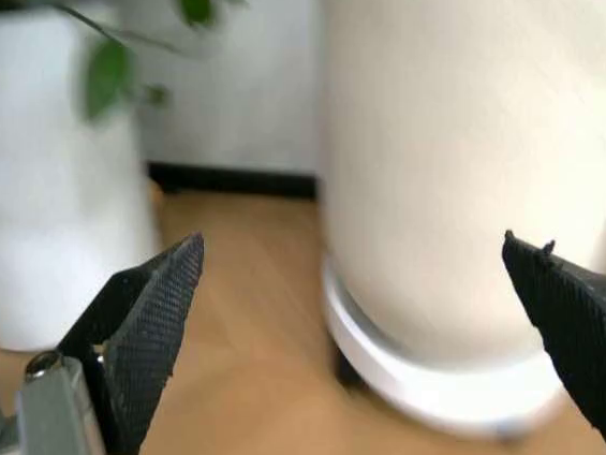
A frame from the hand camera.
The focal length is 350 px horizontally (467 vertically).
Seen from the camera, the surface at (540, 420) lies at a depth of 19.6 inches.
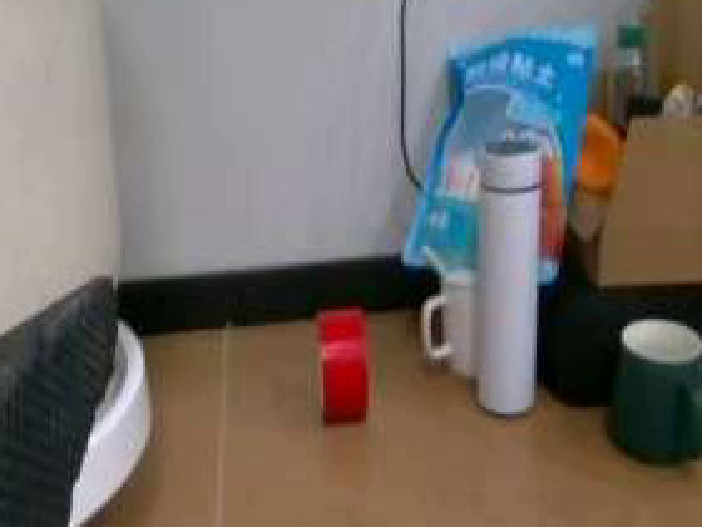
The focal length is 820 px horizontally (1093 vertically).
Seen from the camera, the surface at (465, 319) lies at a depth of 36.7 inches.
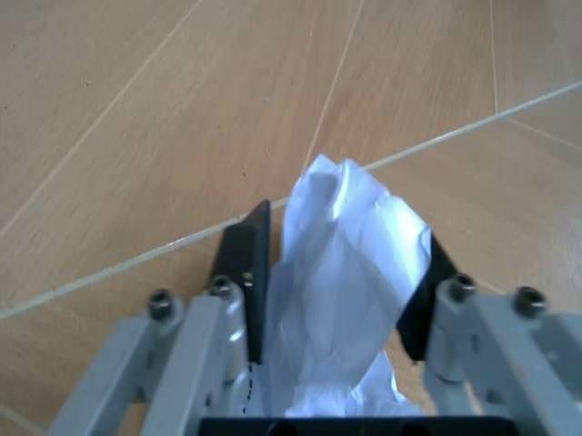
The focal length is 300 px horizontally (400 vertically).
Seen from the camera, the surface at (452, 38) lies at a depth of 12.0 inches.
